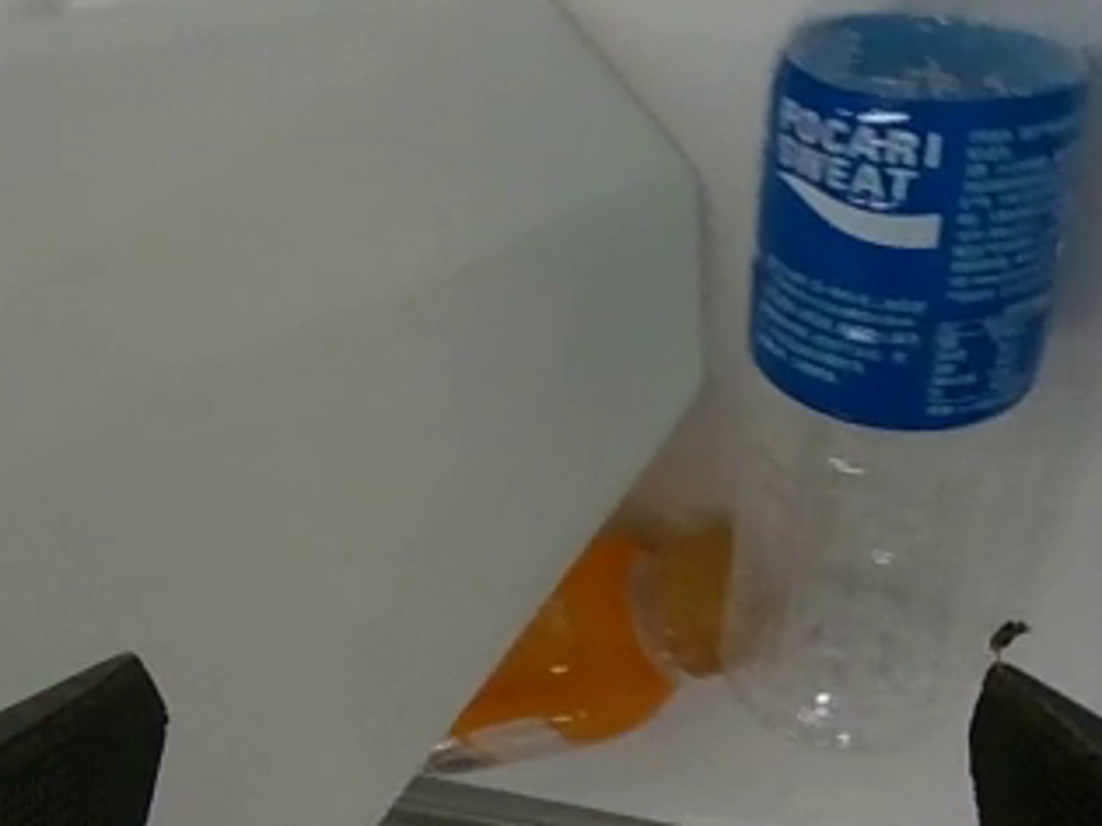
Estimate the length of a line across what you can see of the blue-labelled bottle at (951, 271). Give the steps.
Physical span ≈ 5.7 cm
Edge pixels: (762, 240), (1055, 288)
Span in the image = sqrt((1055 - 762)^2 + (288 - 240)^2) = 297 px
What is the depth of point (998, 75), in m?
0.242
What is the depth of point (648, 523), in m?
0.398
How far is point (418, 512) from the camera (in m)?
0.259
